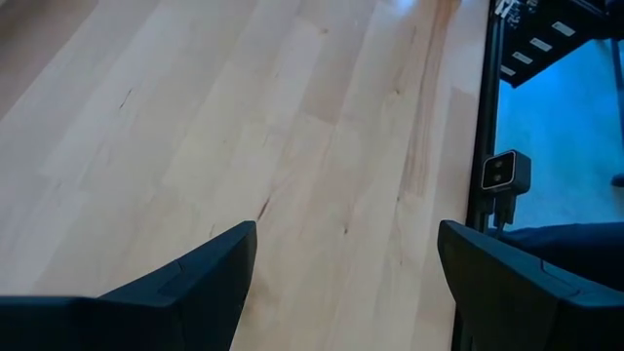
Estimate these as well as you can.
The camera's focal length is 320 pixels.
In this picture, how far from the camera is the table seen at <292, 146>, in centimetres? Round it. 34 centimetres
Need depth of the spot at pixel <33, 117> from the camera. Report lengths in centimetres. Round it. 28 centimetres
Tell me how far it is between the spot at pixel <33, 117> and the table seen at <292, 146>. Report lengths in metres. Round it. 0.24 metres
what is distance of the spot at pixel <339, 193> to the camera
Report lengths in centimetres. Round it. 34 centimetres
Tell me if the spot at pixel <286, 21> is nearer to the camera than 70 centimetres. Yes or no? yes
